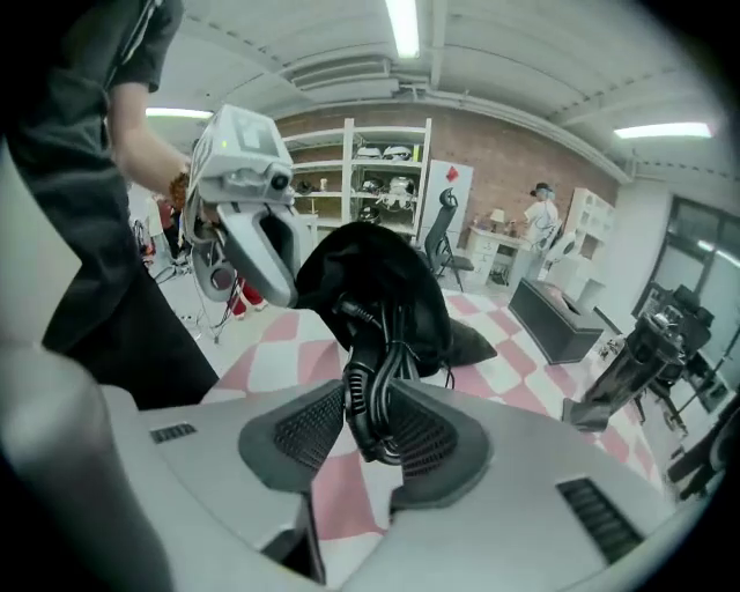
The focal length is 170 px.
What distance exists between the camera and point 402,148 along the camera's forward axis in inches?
73.99

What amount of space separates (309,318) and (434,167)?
2.388m

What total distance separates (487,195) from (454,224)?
99.9 centimetres

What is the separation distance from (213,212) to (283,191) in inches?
2.94

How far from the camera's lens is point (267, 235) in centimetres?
16.2

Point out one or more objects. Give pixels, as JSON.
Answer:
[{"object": "bag", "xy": [375, 271]}]

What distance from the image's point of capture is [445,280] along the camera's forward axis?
7.608ft

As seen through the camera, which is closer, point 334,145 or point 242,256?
point 242,256

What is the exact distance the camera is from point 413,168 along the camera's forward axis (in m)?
1.955

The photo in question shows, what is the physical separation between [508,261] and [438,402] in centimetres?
334.9

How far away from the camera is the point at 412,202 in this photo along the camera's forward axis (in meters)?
2.094

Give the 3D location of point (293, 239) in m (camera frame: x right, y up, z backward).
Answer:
(-0.076, 0.054, -0.165)

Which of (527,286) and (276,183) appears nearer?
(276,183)

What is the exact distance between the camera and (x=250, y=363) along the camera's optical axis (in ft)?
0.759

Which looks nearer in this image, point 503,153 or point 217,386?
point 217,386

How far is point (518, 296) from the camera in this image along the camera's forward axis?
36.5 centimetres

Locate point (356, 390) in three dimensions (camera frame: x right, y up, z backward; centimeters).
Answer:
(-0.8, -6.5, -10.8)

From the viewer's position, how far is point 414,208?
214.0cm
